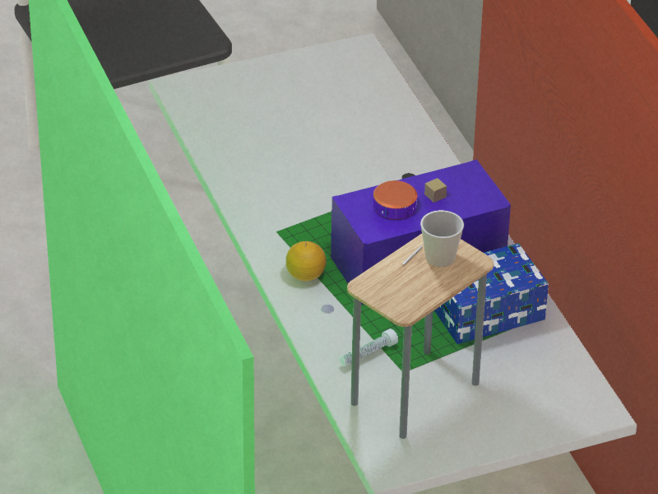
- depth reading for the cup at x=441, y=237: 4.5 m
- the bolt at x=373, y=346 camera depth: 4.8 m
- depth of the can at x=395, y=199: 4.9 m
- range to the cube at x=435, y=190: 4.9 m
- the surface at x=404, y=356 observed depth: 4.5 m
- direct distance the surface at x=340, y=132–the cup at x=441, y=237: 0.9 m
